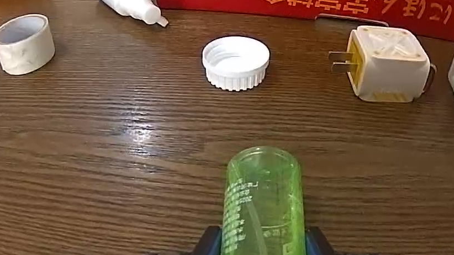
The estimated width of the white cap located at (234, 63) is 41 mm.
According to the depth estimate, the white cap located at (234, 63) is 255 mm from the camera.
